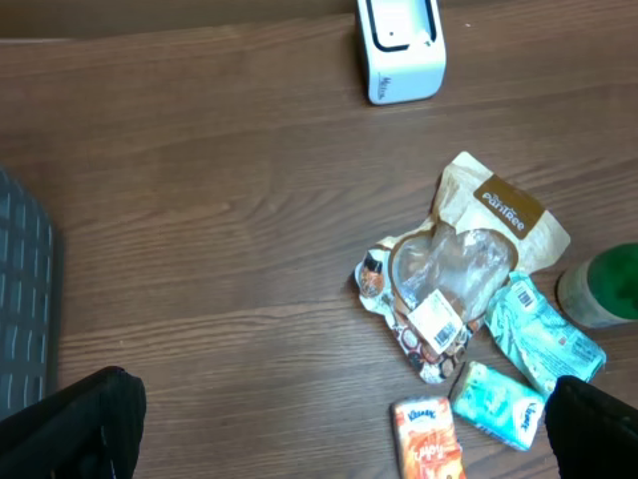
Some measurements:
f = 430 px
Tell me whether the green-lidded jar sits left of the fingers. Reply YES or NO.
NO
Along the approach direction, how far is the green-lidded jar past the fingertips?
0.253 m
